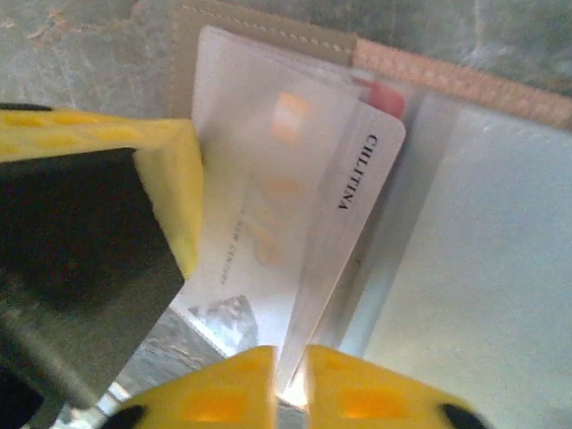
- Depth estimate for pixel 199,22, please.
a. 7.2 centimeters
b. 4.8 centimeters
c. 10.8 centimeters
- c
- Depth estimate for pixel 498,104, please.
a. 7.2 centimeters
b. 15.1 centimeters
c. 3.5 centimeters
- a
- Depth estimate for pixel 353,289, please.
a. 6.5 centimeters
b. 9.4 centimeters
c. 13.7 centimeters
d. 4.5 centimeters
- b
